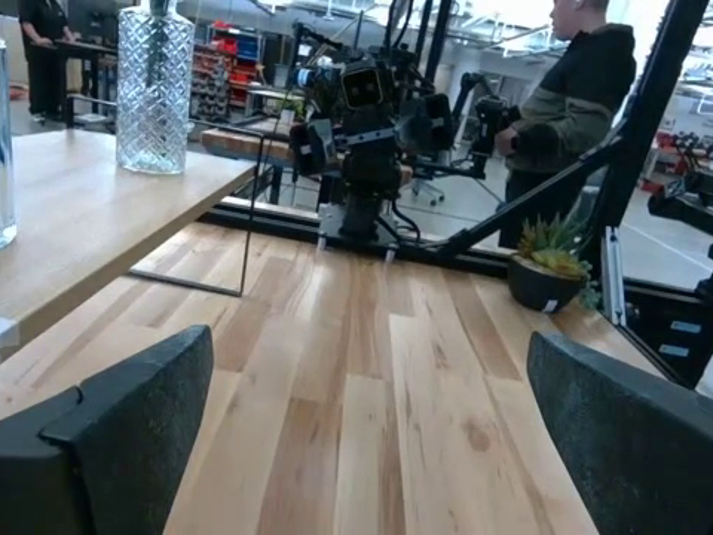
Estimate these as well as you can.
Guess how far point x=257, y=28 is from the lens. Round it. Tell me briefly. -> Looking through the camera, point x=257, y=28 is about 3.65 meters away.
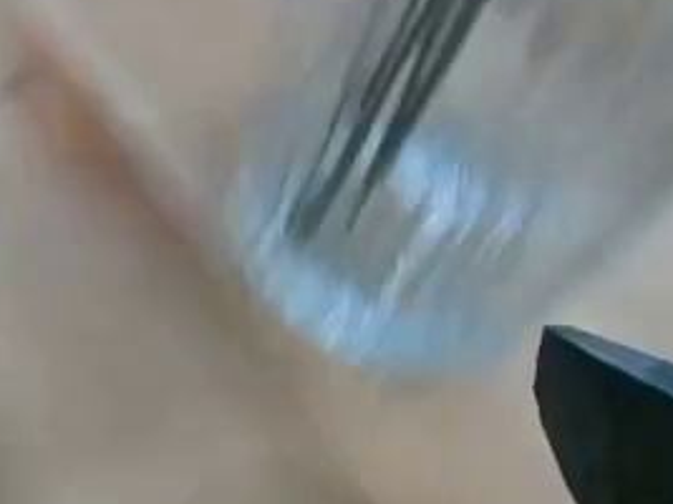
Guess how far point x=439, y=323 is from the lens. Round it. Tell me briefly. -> Looking through the camera, point x=439, y=323 is about 0.13 meters away.
